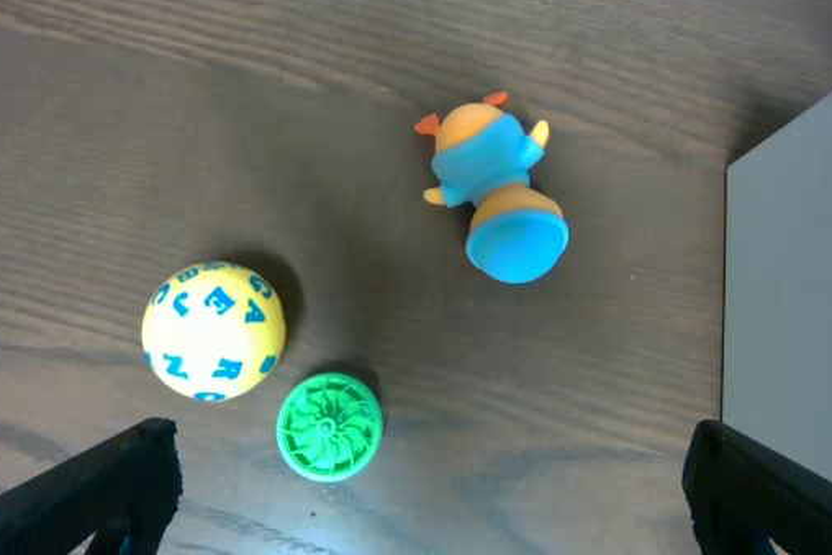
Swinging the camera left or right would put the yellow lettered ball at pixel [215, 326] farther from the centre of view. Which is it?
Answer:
right
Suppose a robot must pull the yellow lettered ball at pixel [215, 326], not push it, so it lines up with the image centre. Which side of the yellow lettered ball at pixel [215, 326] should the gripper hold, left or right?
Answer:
right
